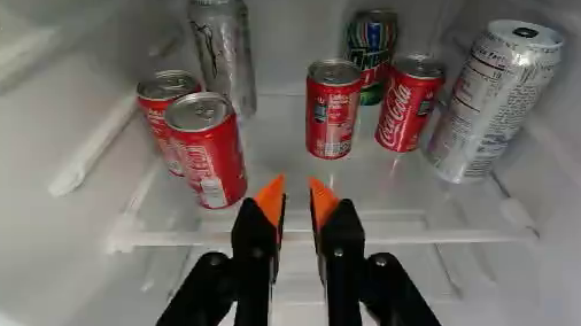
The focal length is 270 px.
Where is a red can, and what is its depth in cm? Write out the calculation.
Location: (334, 114)
Edge pixels: (333, 59), (333, 160)
Size in the image = 160 - 59 = 101 px
Real size ~ 11.2 cm
Depth = focal length * real size / size in the image = 270 * 11.2 / 101 = 29.9 cm
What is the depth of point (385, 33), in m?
0.336
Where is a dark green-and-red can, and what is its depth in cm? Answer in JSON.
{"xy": [372, 47], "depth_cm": 34.3}
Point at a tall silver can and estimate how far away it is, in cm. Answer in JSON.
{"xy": [222, 56], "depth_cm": 31.4}
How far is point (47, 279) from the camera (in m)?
0.186
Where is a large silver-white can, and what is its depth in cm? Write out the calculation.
Location: (494, 101)
Edge pixels: (458, 77), (522, 120)
Size in the image = sqrt((522 - 458)**2 + (120 - 77)**2) = 77 px
Real size ~ 6.5 cm
Depth = focal length * real size / size in the image = 270 * 6.5 / 77 = 22.8 cm
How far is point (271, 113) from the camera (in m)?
0.406
